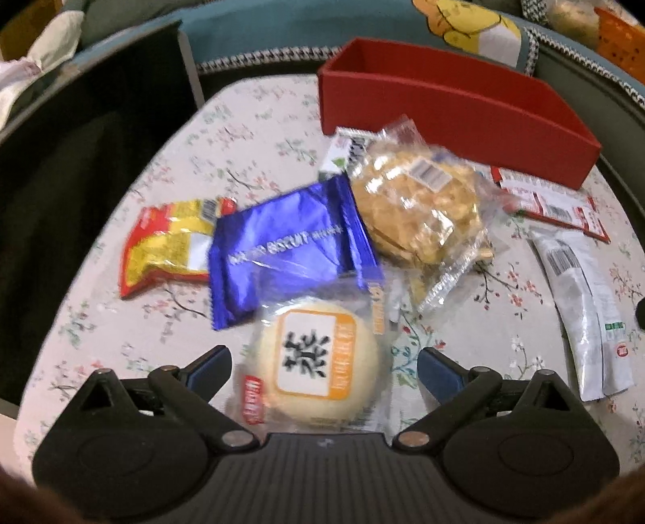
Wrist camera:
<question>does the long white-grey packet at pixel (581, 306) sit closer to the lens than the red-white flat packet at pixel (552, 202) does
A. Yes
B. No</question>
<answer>A</answer>
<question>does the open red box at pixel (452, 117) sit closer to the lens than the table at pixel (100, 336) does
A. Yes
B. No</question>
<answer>B</answer>
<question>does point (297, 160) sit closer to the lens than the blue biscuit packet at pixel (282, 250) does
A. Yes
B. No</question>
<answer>B</answer>
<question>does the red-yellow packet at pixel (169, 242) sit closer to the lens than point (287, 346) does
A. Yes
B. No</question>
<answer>B</answer>
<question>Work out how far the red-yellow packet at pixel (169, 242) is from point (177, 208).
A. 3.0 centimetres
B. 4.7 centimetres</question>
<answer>A</answer>
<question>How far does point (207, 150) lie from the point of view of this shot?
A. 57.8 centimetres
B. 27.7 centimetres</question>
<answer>B</answer>
